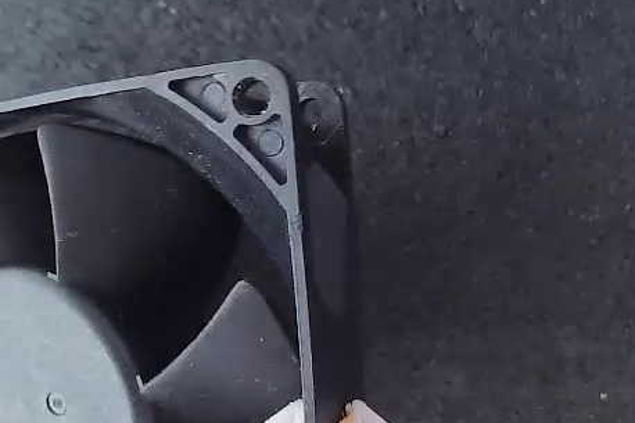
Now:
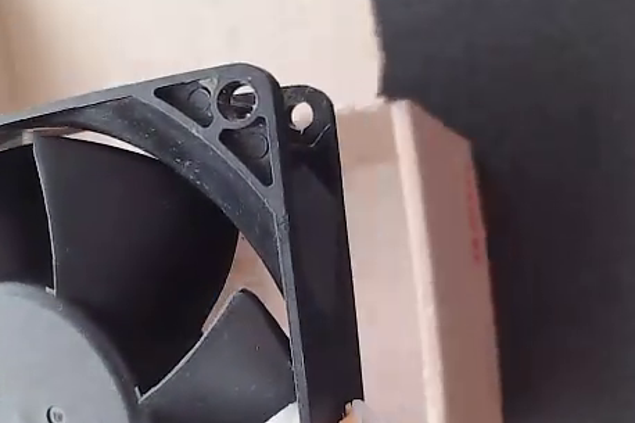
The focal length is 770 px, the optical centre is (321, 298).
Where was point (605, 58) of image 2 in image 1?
out of view
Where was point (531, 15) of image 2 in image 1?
out of view
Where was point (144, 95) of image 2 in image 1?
moved
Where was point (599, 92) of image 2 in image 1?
out of view
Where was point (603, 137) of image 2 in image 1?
out of view
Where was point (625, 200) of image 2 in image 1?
out of view
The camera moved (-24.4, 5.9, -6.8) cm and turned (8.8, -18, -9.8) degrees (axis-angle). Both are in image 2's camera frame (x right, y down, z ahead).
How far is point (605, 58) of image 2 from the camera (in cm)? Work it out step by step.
Same point in image 1: out of view, so can't triangulate
Depth by eye ≈ 29.7 cm
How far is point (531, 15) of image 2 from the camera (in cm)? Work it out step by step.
Same point in image 1: out of view, so can't triangulate
Depth by eye ≈ 31.1 cm
